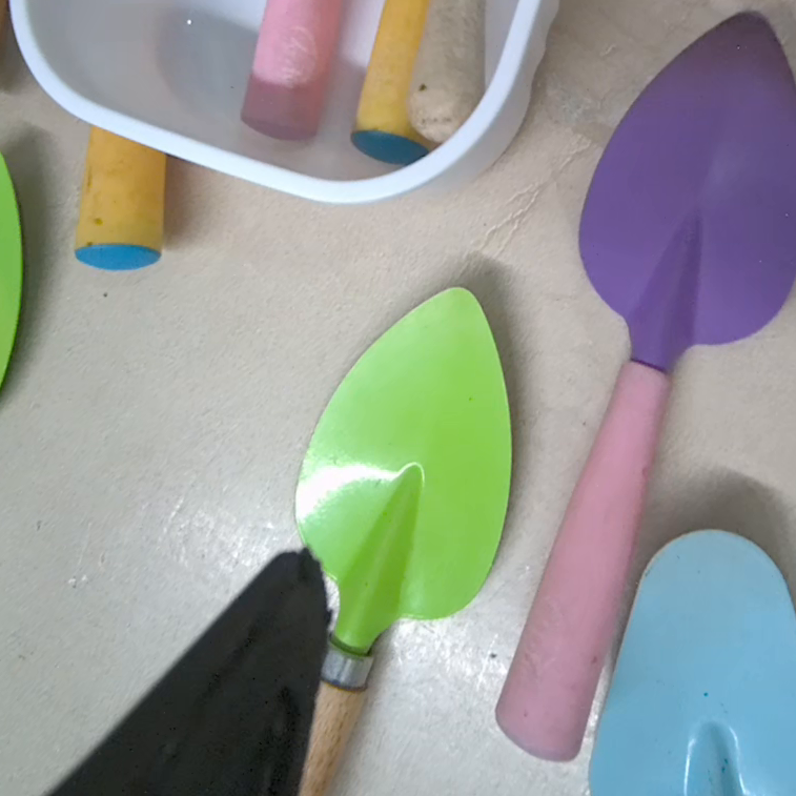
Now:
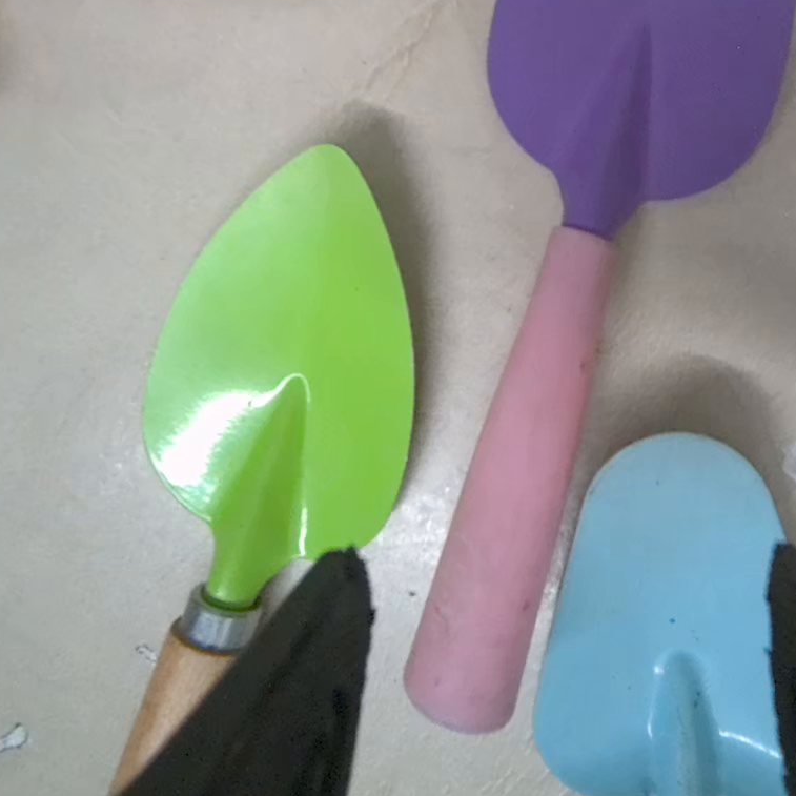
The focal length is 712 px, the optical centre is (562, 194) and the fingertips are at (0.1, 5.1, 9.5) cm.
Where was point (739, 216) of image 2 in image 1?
[766, 361]
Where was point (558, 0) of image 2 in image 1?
[634, 191]
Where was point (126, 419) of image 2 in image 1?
[278, 490]
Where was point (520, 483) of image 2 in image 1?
[593, 560]
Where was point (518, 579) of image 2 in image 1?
[590, 637]
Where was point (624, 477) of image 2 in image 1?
[672, 564]
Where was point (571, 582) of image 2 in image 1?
[625, 651]
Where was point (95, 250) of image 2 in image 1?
[268, 354]
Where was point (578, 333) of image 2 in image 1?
[641, 446]
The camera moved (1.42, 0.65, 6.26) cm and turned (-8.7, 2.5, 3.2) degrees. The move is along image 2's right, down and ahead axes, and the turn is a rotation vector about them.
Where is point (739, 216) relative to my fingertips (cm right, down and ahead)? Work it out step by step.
Match in image 1: (766, 361)
Lens distortion: small, but non-square pixels can throw off triangulation
Estimated depth ≈ 18.4 cm
Right of the camera = (x - centre x) × depth / focal length = (739 - 562) × 18.4 / 712 = 4.6 cm
Down from the camera = (y - centre y) × depth / focal length = (216 - 194) × 18.4 / 712 = 0.6 cm
Offset = (right, down, depth) - fingertips = (4.6, 0.6, 18.4) - (0.1, 5.1, 9.5) = (4.5, -4.5, 8.9) cm
Is that point where the fingertips would close? no
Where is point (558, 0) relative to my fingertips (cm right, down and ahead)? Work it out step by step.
Match in image 1: (634, 191)
Lens distortion: small, but non-square pixels can throw off triangulation
Estimated depth ≈ 18.1 cm
Right of the camera ≈ -0.1 cm
Down from the camera ≈ -4.6 cm
Offset = (right, down, depth) - fingertips = (-0.1, -4.6, 18.1) - (0.1, 5.1, 9.5) = (-0.2, -9.7, 8.6) cm
Is that point where the fingertips would close? no
